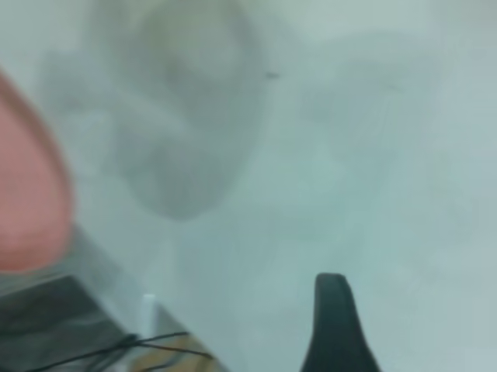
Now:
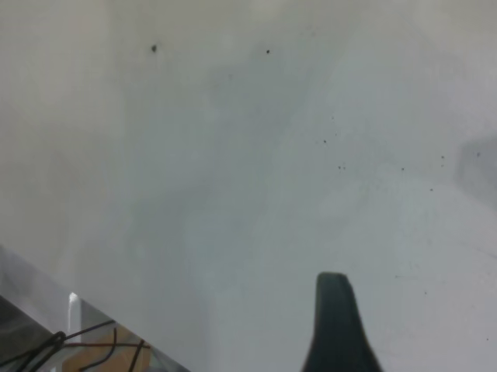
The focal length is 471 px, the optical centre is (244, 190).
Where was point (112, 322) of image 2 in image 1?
[186, 333]
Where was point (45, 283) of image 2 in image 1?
[129, 282]
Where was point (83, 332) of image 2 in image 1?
[156, 337]
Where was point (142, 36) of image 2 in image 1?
[262, 62]
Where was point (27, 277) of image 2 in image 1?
[113, 273]
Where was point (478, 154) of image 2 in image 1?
out of view
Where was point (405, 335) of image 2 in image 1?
out of view
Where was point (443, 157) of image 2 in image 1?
out of view
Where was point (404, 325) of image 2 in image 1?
out of view
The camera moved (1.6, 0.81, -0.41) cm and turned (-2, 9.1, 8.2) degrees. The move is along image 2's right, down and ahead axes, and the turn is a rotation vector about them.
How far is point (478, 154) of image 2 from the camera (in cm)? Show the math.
Match in image 1: out of view, so can't triangulate
Depth by eye ≈ 21.8 cm
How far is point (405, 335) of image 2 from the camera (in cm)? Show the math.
Match in image 1: out of view, so can't triangulate
Depth by eye ≈ 26.4 cm
